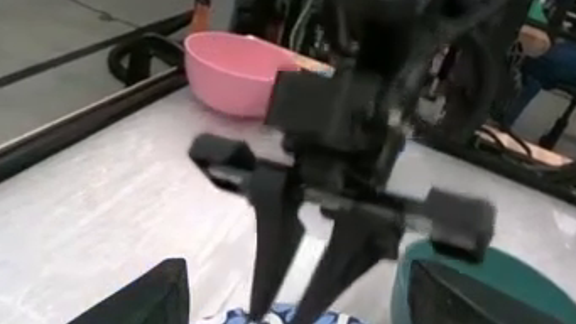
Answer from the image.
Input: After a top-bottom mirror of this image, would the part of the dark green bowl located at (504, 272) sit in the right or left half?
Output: Right.
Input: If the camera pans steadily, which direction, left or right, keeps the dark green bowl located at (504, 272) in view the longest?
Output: Right.
